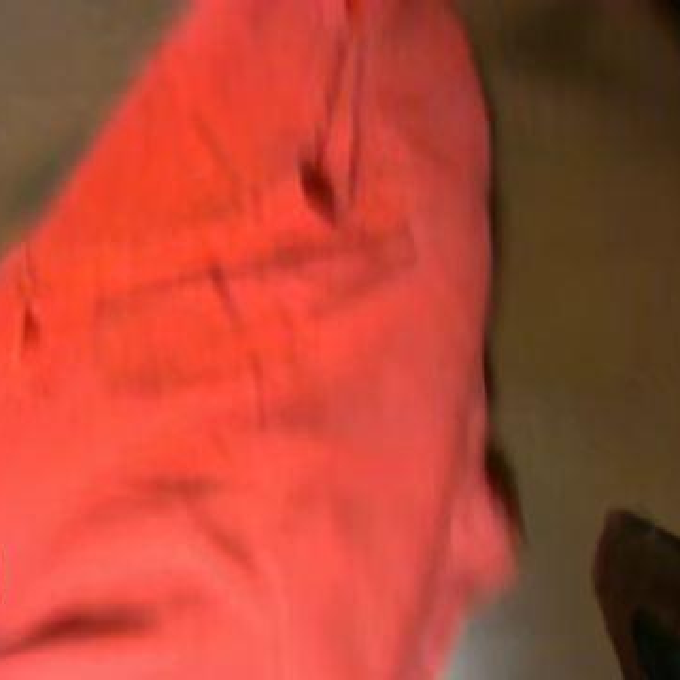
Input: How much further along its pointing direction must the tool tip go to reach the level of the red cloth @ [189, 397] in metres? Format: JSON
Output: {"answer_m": 0.151}
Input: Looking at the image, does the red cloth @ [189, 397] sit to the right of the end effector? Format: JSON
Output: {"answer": false}
